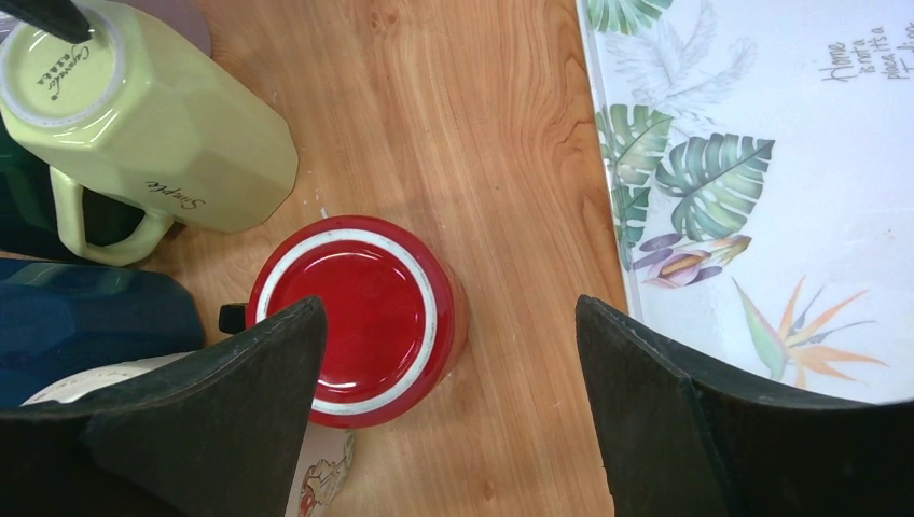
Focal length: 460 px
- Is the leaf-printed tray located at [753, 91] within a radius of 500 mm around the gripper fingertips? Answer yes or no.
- yes
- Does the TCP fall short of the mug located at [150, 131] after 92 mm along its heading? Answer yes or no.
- no
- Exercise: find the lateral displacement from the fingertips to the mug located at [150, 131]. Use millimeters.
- left by 108 mm
